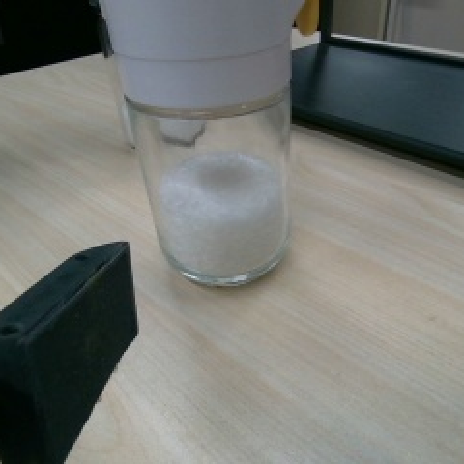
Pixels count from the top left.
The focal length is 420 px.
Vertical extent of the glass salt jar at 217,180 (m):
0.079
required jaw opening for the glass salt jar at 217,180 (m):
0.054
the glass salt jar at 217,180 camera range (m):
0.148
